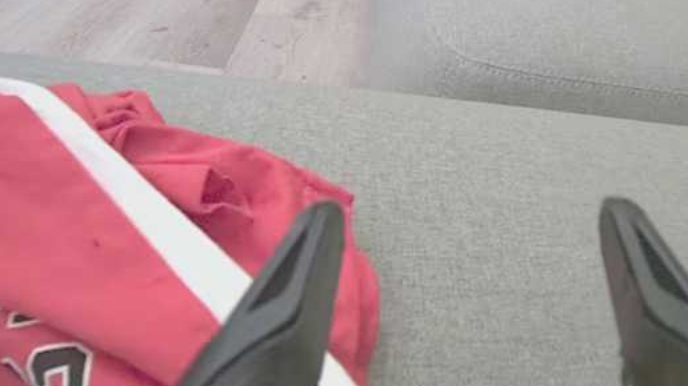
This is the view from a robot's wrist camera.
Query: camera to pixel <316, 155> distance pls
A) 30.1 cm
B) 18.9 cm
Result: A
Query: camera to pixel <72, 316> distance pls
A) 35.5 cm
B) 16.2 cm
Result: B
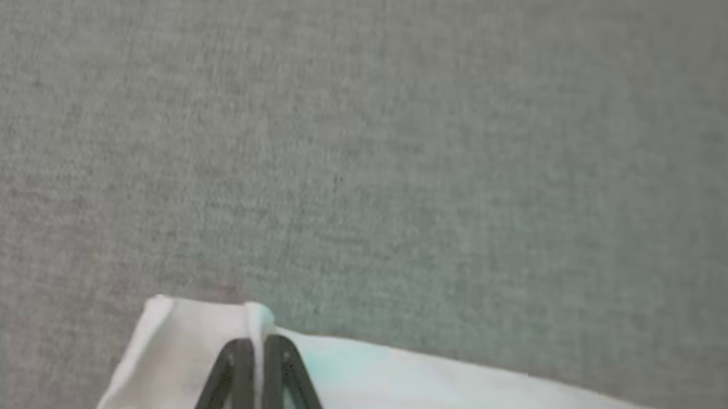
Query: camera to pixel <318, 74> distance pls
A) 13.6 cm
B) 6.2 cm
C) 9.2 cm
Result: A
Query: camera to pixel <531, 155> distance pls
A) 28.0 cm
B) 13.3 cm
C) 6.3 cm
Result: B
